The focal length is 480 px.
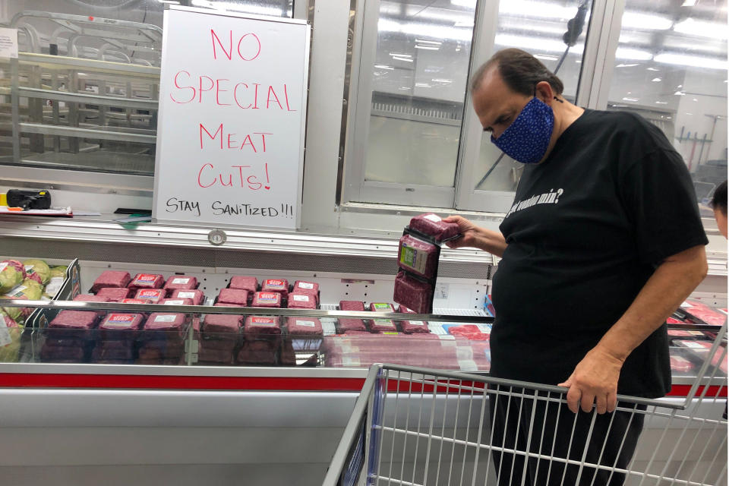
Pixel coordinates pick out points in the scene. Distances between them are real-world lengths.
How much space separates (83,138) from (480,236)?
2.15 meters

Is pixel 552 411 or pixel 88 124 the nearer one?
pixel 552 411

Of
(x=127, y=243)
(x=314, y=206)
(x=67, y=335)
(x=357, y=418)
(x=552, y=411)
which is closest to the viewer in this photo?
(x=357, y=418)

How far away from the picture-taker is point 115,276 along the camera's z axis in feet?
6.82

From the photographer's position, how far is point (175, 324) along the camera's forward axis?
1.65 m

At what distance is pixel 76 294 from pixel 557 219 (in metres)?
1.97

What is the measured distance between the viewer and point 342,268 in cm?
237

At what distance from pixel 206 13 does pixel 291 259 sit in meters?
1.24

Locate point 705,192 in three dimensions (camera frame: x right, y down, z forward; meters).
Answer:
(2.22, -0.33, 3.12)

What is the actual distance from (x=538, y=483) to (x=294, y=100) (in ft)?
6.21

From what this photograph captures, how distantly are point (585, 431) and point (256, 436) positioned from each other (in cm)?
103

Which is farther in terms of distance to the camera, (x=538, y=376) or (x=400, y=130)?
(x=400, y=130)

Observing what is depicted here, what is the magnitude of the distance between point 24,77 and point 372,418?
2471 millimetres

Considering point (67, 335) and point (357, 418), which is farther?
point (67, 335)

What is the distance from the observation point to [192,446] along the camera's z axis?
1.60 meters

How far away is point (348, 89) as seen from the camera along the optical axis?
2.61 meters

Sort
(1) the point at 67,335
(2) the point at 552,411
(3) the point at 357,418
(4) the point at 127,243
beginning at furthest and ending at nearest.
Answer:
(4) the point at 127,243 → (1) the point at 67,335 → (2) the point at 552,411 → (3) the point at 357,418

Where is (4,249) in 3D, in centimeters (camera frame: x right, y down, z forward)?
(-163, 3, 216)

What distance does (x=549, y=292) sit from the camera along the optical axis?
4.01 feet

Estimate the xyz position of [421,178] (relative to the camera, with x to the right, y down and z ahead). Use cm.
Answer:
(35, -40, 293)

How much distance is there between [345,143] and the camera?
269cm

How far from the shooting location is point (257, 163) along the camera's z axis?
2309mm

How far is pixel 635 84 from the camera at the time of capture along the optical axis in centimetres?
295
